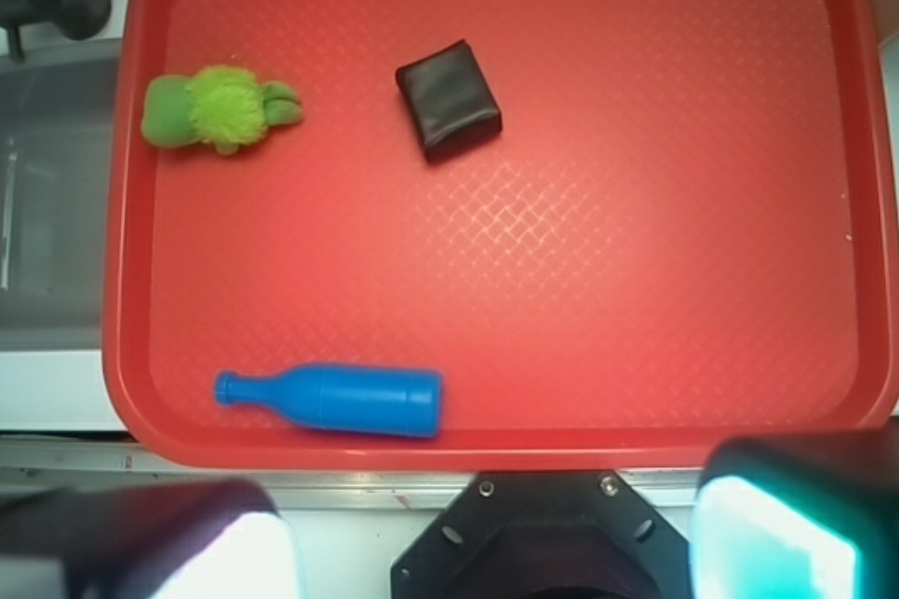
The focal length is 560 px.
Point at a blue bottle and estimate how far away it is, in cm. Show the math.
Location: (334, 402)
Edge pixels: (214, 390), (439, 404)
Size in the image = √((439 - 214)² + (404 - 390)²) = 225 px
Physical size ≈ 10.9 cm
Depth = focal length · physical size / size in the image = 560 · 10.9 / 225 = 27.1 cm
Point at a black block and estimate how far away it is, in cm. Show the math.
Location: (450, 98)
Edge pixels: (427, 57), (469, 149)
Size in the image = √((469 - 427)² + (149 - 57)²) = 101 px
Physical size ≈ 4.8 cm
Depth = focal length · physical size / size in the image = 560 · 4.8 / 101 = 26.6 cm
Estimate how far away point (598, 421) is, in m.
0.280
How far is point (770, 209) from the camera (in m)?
0.288
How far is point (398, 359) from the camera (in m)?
0.281
